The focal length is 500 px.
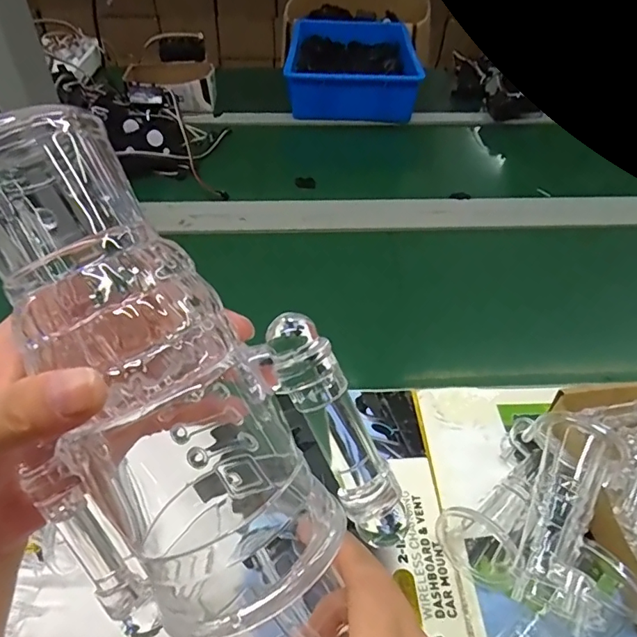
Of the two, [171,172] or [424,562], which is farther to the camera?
[171,172]

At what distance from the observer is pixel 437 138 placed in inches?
42.32

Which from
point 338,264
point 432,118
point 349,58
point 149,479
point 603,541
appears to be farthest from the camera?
point 349,58

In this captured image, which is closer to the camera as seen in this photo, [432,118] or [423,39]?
[432,118]

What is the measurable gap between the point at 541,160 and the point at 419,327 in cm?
47.6

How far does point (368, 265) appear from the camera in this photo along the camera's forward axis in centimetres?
82.2

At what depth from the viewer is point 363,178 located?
43.74 inches

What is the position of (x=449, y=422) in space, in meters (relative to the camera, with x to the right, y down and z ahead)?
(0.131, 0.104, 0.497)

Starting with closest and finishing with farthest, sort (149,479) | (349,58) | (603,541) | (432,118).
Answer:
(149,479)
(603,541)
(432,118)
(349,58)

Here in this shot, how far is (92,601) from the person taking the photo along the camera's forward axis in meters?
0.38

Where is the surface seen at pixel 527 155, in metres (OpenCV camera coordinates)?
(0.447, -0.349, 1.066)

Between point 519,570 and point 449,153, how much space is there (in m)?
0.93

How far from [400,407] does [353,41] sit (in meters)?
1.06

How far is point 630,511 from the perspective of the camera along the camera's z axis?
0.40 m

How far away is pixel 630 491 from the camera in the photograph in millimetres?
400

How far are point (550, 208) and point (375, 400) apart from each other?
1.626 feet

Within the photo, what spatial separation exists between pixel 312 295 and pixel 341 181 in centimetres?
37.3

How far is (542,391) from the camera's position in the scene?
1.714 ft

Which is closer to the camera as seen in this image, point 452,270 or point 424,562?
point 424,562

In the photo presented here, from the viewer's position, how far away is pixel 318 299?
2.786ft

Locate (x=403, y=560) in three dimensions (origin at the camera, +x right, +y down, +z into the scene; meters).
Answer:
(0.069, 0.196, 0.403)

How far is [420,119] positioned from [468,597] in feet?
2.98

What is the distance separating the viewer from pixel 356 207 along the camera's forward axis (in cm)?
78.8
